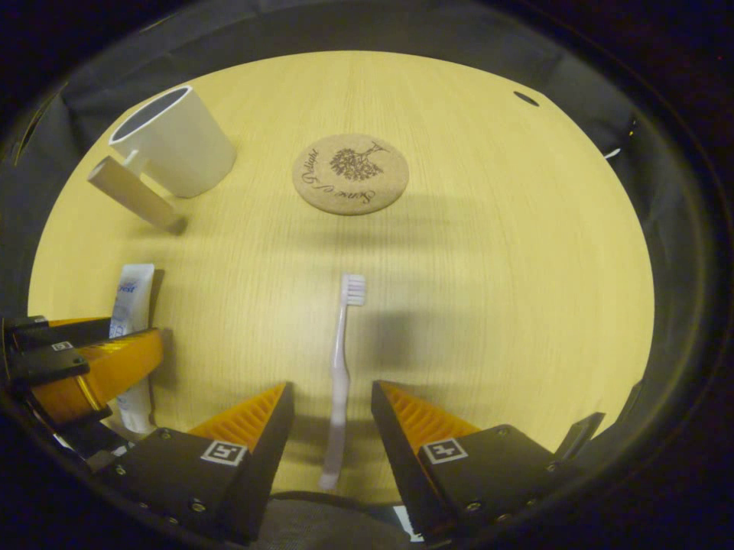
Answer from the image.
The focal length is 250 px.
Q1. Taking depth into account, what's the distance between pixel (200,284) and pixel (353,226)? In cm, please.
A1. 11.6

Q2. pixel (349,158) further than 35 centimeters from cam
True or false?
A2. False.

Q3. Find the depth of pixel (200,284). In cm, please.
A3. 14.2

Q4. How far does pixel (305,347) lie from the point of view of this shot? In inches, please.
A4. 5.4

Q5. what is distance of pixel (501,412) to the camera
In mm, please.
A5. 133

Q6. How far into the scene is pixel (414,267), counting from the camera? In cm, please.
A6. 15.3

